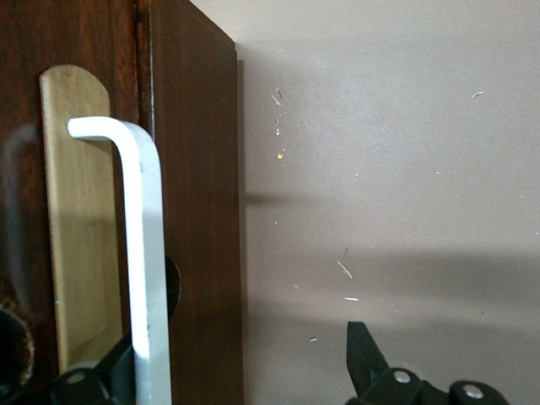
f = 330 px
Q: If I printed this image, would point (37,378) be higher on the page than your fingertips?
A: no
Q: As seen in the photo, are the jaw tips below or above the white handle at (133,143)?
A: below
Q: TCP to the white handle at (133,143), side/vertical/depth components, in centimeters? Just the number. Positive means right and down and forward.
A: -4.0, -8.9, -4.0
